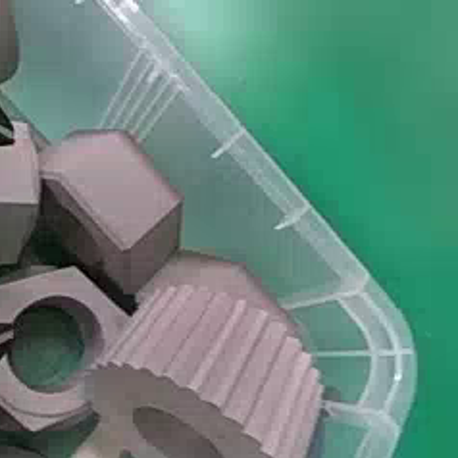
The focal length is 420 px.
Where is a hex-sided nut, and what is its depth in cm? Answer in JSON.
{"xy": [110, 203], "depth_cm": 21.1}
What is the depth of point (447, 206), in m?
0.50
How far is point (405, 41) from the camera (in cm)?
56.9
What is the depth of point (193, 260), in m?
0.26
